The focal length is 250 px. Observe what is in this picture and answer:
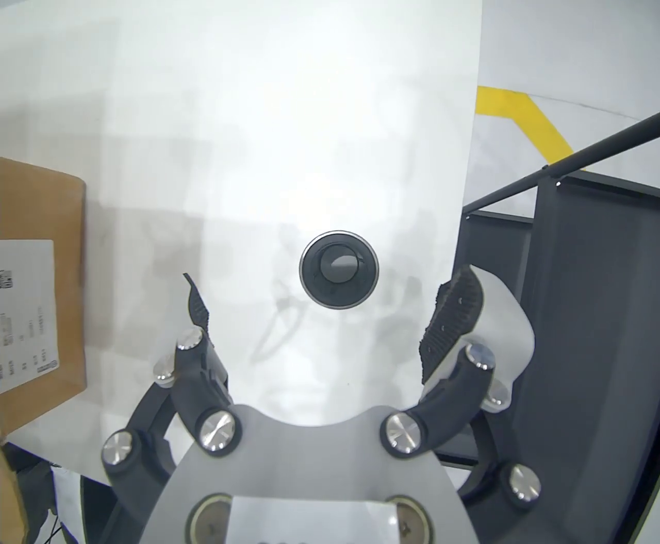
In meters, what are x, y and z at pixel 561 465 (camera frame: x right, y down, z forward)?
(0.440, 0.374, 0.392)

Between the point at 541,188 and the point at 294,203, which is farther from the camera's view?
the point at 541,188

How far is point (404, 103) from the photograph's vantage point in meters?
0.213

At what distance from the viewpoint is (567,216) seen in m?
0.400

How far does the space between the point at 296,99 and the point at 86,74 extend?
0.245m

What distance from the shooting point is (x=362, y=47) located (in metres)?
0.216

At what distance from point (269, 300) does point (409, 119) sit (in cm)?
20.8

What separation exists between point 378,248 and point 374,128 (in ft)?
0.355

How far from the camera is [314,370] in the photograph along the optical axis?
230mm

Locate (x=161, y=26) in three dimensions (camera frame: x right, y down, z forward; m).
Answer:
(-0.171, -0.250, 0.234)

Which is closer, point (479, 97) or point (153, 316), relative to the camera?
point (153, 316)

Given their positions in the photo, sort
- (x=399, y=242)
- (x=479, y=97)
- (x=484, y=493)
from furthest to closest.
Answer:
1. (x=479, y=97)
2. (x=399, y=242)
3. (x=484, y=493)

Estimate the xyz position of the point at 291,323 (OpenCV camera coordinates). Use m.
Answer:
(-0.030, 0.057, 0.230)

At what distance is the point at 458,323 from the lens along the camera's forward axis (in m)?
0.082

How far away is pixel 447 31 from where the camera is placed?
8.22 inches

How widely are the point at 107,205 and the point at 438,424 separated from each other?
0.329 meters

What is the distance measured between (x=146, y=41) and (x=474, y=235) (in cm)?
90.3

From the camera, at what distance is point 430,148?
213mm

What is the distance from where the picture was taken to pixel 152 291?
243 mm

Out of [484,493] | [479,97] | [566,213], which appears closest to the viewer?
[484,493]

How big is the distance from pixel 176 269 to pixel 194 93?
17.5 cm

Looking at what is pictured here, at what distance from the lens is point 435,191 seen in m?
0.213
